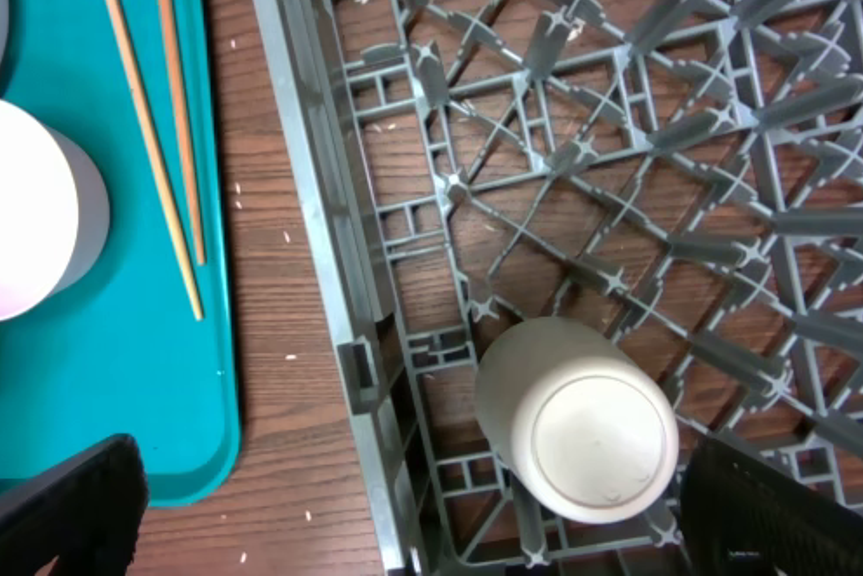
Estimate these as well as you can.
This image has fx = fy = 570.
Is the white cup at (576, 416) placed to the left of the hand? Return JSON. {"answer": false}
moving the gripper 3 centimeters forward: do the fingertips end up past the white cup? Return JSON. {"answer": false}
